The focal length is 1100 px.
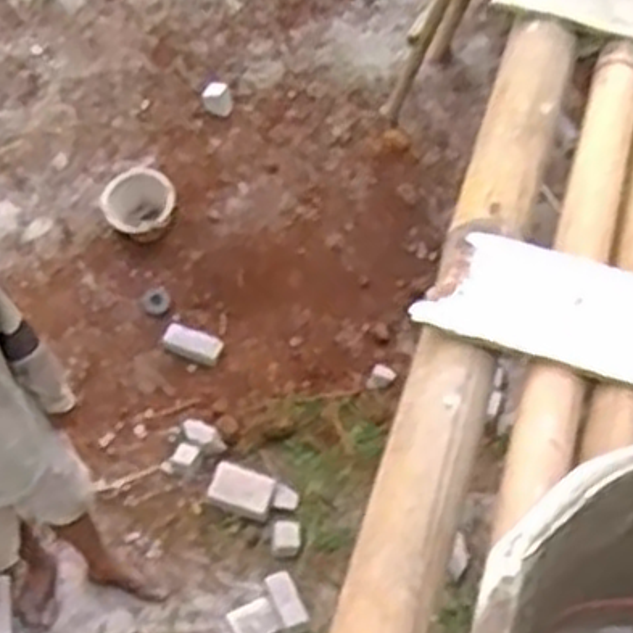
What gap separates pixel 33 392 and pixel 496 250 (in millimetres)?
1996

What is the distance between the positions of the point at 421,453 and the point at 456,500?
49 mm

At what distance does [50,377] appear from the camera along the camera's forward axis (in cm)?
276.8

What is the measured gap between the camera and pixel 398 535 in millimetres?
841

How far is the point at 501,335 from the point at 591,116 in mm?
327

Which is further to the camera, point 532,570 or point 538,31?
point 538,31

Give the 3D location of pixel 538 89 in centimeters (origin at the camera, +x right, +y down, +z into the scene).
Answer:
(23.2, -23.6, 116.0)

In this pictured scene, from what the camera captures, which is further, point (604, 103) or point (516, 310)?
point (604, 103)

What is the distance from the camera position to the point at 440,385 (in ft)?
3.066

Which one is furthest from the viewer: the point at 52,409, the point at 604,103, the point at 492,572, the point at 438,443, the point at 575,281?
the point at 52,409

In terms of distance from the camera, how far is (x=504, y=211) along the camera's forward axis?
3.473ft

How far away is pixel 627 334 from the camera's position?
3.164 feet

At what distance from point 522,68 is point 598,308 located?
32.3 cm

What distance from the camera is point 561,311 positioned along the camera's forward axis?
97.2 centimetres

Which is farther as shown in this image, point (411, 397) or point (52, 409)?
point (52, 409)

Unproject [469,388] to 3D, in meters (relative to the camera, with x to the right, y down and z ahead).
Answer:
(0.131, 0.062, 0.935)

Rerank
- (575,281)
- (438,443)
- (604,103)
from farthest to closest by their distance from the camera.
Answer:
(604,103) > (575,281) > (438,443)

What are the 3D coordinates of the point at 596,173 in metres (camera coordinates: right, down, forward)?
(0.278, -0.142, 1.094)

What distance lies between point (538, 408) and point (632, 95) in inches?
16.80

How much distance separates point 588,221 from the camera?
1.049m

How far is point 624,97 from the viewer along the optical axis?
116.7 centimetres

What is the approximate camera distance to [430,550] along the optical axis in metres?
0.835

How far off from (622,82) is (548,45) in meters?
0.088
